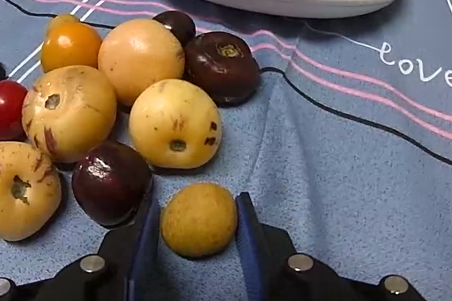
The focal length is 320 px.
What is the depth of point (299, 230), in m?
0.11
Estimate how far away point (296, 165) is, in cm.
13.2
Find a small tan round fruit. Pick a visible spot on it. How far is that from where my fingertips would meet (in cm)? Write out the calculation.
Where the fingertips would meet: at (200, 209), depth ≈ 12.9 cm
Small tan round fruit: at (199, 220), depth ≈ 10.2 cm
Ahead = object depth - fingertip depth = 10.2 - 12.9 = -2.7 cm
Right of the fingertips ≈ -0.1 cm
Down from the fingertips ≈ -0.4 cm
Distance = √(ahead² + right² + down²) = √((-2.7)² + (-0.1)² + (-0.4)²) = 2.7 cm
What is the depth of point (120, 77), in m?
0.14
